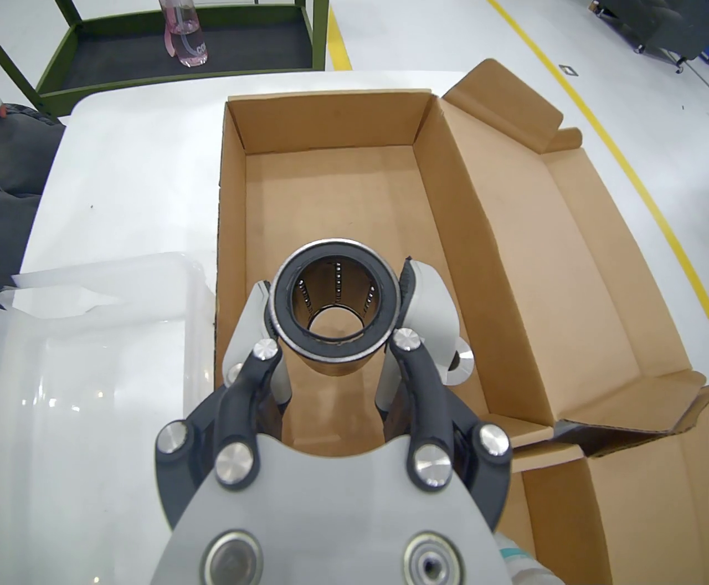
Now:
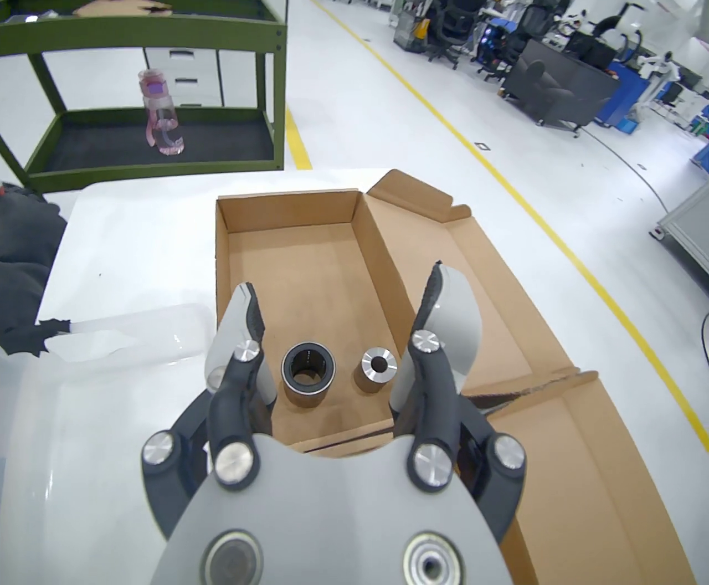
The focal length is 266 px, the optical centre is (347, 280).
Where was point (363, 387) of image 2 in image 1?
hidden
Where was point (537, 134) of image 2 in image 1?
[634, 62]
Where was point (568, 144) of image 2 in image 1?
[669, 80]
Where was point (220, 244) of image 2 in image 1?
[229, 166]
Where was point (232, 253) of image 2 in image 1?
[249, 183]
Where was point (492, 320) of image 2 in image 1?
[600, 299]
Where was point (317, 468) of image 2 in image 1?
on the gripper
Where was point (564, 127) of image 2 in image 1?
[666, 58]
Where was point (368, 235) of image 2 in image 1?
[438, 163]
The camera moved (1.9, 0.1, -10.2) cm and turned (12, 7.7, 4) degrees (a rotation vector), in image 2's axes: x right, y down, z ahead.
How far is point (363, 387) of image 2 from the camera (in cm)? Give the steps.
In image 1: hidden, so can't triangulate
Depth ≈ 30.4 cm
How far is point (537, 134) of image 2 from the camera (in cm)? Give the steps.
In image 1: (634, 62)
Lens distortion: too large to triangulate
Depth ≈ 250.7 cm
